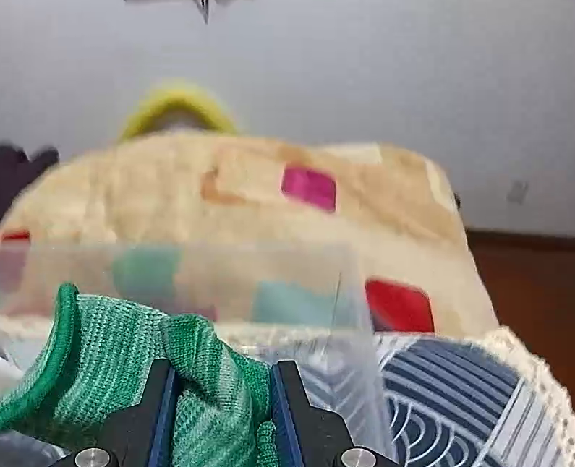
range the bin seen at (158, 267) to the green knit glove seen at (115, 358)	14 cm
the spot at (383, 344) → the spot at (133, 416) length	19 cm
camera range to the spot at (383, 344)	25 cm
